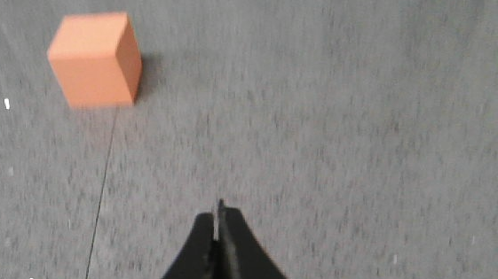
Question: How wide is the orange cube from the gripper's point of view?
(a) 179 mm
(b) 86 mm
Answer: (b) 86 mm

